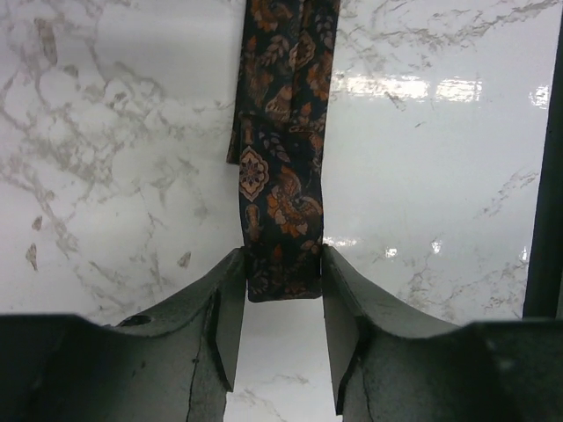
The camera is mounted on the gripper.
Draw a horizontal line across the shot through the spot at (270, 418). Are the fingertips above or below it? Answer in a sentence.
In the shot, the fingertips are above the spot at (270, 418).
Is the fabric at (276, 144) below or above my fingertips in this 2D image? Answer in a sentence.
In the 2D image, the fabric at (276, 144) is above the fingertips.
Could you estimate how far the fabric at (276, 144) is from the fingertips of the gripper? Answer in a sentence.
Right now, the fabric at (276, 144) is 1.9 in from the gripper tips.
